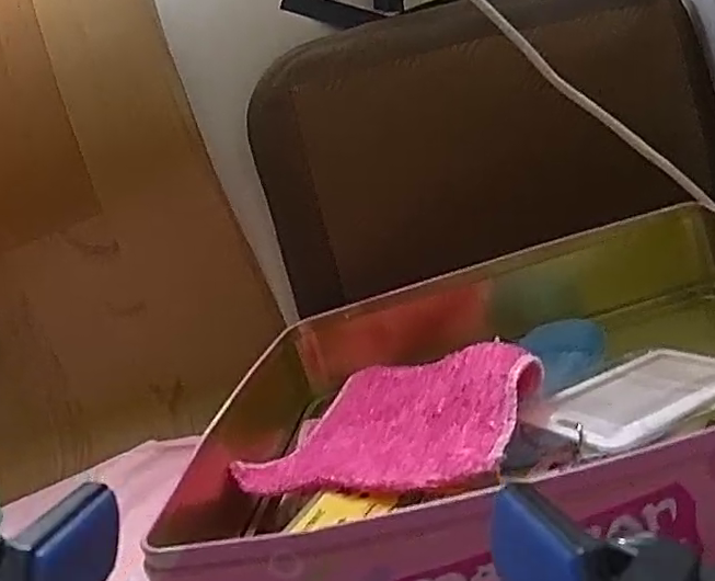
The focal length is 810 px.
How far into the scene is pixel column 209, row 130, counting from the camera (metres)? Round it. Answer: Looks like 0.59 m.
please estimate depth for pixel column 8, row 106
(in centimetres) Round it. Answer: Looks like 57 cm.
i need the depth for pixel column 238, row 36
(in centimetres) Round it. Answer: Roughly 59 cm from the viewpoint.
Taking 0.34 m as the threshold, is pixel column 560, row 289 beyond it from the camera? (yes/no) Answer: Yes.
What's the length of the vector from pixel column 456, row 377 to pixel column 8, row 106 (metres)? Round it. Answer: They're about 0.40 m apart.
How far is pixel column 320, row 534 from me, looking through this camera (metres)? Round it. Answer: About 0.27 m from the camera.
